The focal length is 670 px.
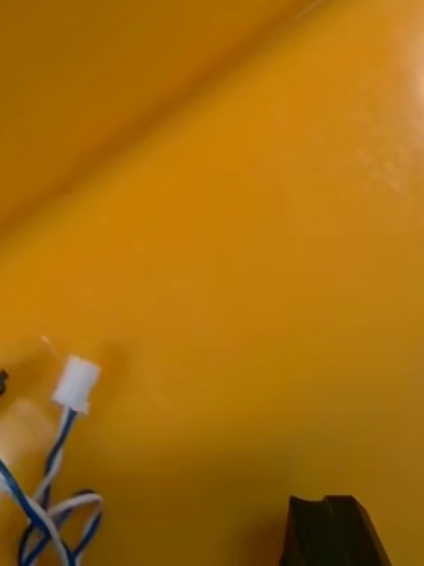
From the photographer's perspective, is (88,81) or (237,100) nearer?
(88,81)

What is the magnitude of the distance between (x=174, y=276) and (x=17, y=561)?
0.055 m

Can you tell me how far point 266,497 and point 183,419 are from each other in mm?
18

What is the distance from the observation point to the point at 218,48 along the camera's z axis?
0.113m

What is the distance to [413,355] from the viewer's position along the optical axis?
4.63 inches

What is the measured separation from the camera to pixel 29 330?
0.121 meters

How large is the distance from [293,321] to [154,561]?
46mm

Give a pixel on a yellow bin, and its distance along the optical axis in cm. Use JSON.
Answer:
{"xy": [304, 159], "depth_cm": 12.1}

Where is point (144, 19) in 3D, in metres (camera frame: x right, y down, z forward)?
(-0.009, -0.037, 0.090)

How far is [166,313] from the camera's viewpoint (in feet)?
0.394

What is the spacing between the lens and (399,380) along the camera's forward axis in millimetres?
117

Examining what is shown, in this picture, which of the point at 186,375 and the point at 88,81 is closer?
the point at 88,81

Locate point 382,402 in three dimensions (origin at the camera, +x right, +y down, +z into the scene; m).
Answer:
(0.028, 0.019, 0.117)

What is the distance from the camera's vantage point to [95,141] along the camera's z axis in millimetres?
113

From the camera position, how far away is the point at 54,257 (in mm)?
122

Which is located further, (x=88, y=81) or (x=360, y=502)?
(x=360, y=502)

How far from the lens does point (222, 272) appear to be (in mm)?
120
